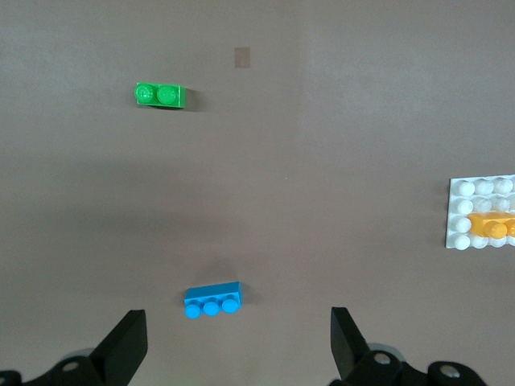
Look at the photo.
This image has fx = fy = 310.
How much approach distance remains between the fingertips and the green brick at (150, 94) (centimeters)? 29.4 centimeters
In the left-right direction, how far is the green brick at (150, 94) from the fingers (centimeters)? Left 14.6 centimeters
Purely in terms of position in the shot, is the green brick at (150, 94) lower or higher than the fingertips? Higher
